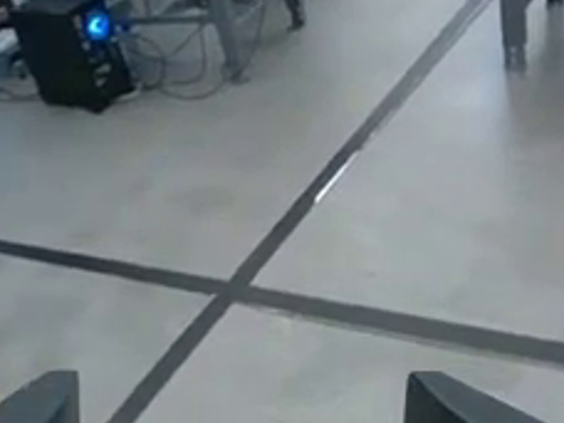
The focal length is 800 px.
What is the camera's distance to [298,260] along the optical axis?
8.359 ft

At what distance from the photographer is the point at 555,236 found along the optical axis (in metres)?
2.396

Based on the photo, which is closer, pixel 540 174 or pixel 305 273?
pixel 305 273

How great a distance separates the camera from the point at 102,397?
7.175 feet

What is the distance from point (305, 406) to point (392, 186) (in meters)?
0.998

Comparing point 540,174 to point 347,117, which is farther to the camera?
point 347,117

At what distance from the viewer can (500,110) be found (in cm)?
305.7

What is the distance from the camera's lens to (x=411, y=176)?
2814 mm

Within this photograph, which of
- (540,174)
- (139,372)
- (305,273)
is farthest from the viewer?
(540,174)

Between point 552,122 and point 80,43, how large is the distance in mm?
2075

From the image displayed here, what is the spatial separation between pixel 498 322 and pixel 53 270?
4.963 feet

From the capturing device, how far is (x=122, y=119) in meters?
3.747

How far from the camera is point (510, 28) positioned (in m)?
3.280

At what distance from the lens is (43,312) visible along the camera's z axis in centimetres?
260.0

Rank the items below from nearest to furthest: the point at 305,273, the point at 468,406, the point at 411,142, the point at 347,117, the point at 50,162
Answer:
the point at 468,406, the point at 305,273, the point at 411,142, the point at 347,117, the point at 50,162

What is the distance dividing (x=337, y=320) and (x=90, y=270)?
3.105 ft

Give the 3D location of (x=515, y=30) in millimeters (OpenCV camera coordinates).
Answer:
(879, -684, 3283)

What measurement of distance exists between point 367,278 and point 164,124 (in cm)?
152.4

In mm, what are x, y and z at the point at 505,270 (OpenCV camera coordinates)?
(608, 168, 2309)

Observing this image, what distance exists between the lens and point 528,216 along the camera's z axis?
2501 mm

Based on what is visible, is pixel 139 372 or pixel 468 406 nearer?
pixel 468 406

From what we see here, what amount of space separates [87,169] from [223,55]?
1.006 metres

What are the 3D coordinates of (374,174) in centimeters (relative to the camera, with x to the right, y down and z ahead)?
(31.0, -12.4, 287.8)
